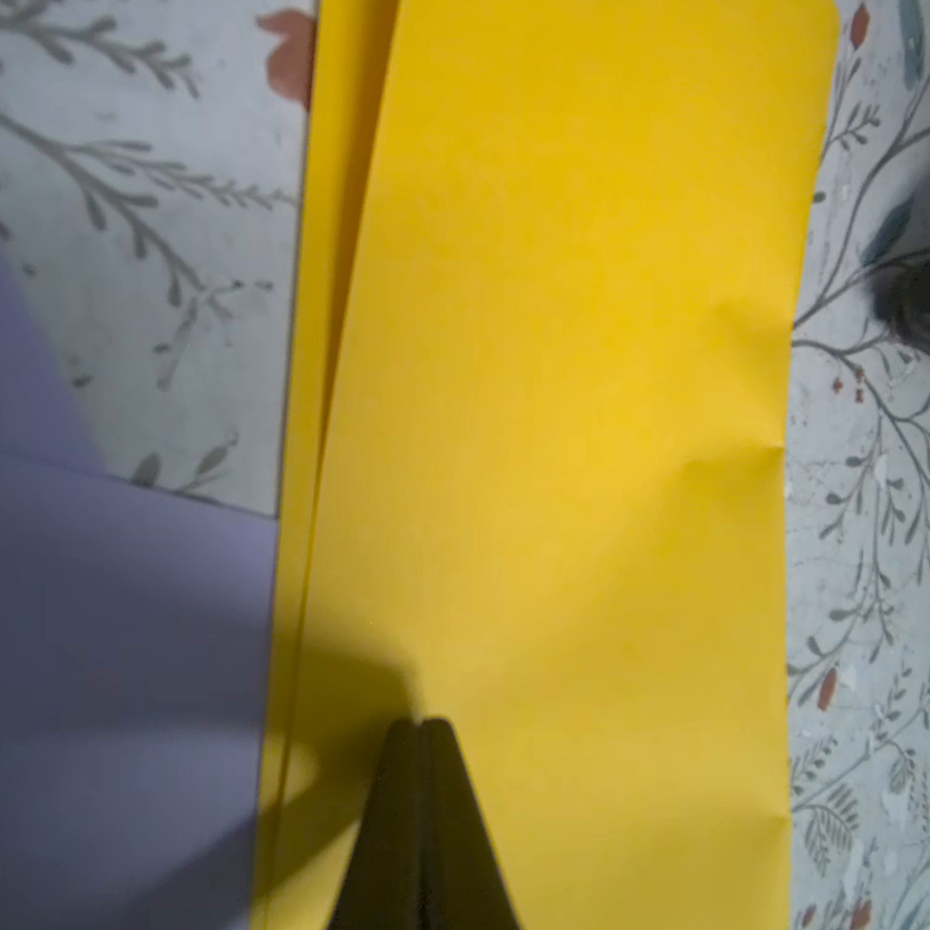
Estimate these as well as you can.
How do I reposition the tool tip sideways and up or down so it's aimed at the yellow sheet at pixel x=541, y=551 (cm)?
2.2 centimeters to the right; 1.8 centimeters up.
